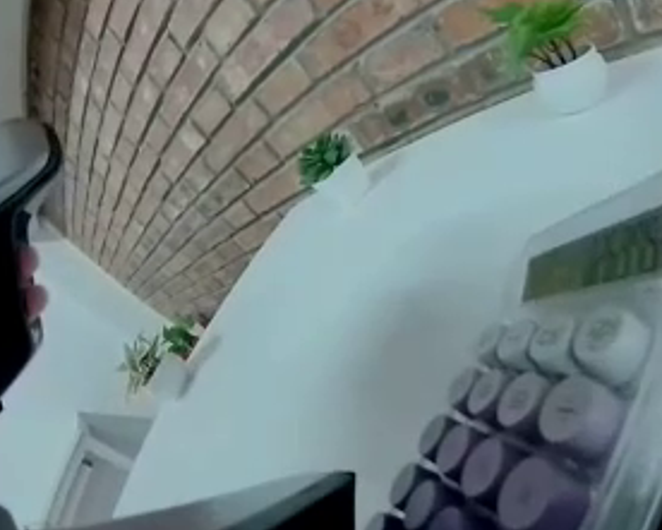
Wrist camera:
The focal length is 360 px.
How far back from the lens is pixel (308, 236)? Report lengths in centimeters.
50.3 centimetres

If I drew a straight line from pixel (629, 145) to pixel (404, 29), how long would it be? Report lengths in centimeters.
28.9 centimetres

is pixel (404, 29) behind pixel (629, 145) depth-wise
yep

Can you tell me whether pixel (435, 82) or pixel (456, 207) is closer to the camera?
pixel (456, 207)

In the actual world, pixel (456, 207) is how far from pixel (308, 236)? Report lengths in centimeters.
26.1 centimetres

